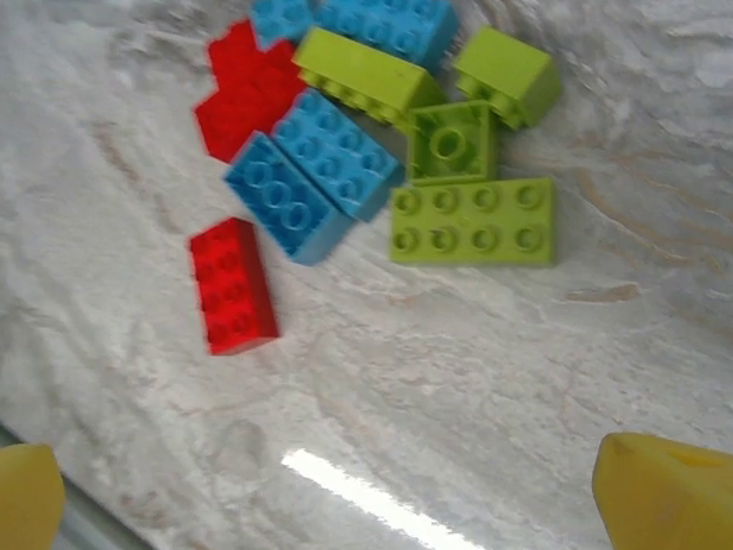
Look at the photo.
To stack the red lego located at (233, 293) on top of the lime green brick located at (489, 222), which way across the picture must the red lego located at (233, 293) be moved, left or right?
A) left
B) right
B) right
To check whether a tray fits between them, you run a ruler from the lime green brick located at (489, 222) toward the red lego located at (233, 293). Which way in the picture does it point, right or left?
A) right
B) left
B) left
